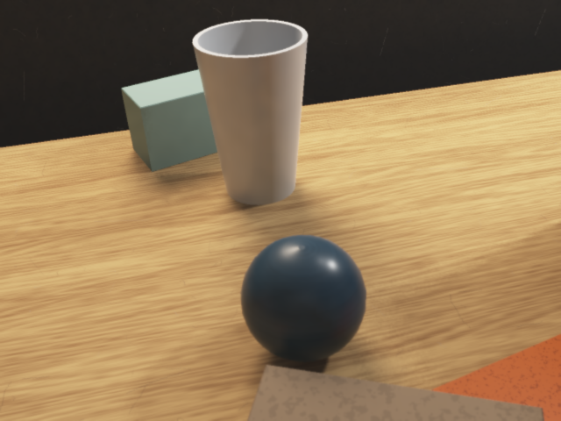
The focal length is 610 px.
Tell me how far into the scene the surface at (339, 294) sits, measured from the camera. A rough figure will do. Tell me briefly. Depth: 27 cm.
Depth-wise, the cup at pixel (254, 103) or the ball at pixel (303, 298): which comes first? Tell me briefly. That's the ball.
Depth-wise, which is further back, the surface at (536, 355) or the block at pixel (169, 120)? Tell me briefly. The block at pixel (169, 120) is the farther one.
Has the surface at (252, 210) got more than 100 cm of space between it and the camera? No.
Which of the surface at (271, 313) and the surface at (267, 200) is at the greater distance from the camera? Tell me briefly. The more distant is the surface at (267, 200).
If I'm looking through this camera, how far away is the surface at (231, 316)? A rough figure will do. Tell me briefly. Approximately 34 cm.
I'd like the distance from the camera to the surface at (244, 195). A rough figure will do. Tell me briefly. About 42 cm.
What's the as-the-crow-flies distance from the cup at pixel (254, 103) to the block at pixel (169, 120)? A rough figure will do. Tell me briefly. My estimate is 10 cm.
